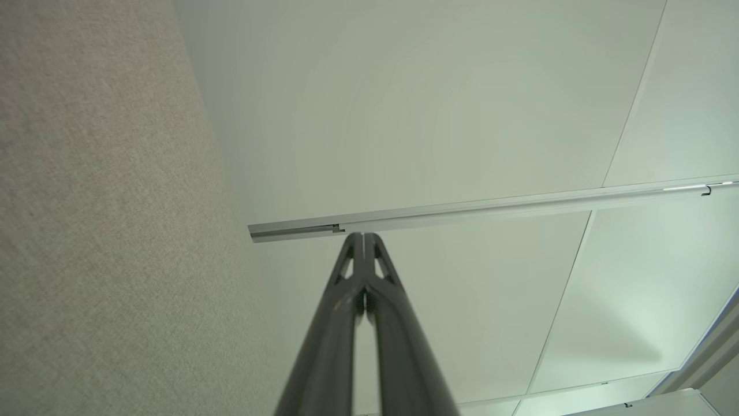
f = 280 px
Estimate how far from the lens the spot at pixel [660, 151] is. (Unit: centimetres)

About 73.2 cm.

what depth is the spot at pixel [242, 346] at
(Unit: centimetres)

About 35.0 cm.

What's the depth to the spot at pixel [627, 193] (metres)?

About 0.791 m.

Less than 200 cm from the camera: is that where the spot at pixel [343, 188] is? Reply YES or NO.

YES.

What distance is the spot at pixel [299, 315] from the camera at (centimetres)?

About 93.8 cm.

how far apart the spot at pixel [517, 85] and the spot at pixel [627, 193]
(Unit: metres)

About 0.501 m.

